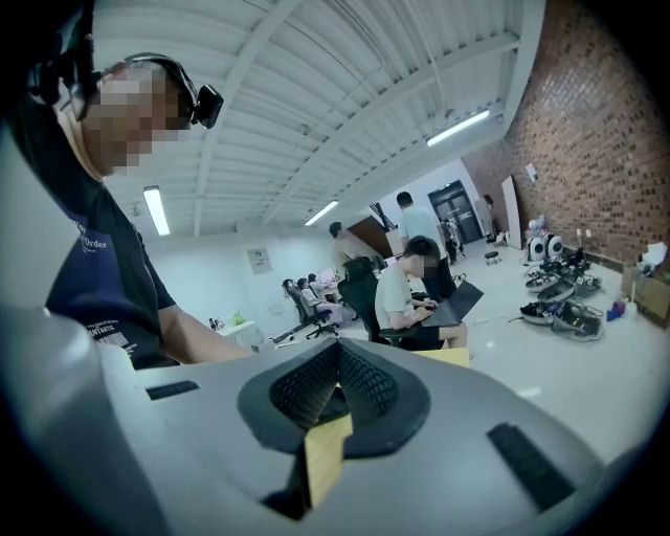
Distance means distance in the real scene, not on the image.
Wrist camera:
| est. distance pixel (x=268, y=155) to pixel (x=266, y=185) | 0.77 m. |
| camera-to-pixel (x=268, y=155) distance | 1.96 m. |
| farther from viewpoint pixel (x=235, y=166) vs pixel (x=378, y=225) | Pixel (x=378, y=225). |
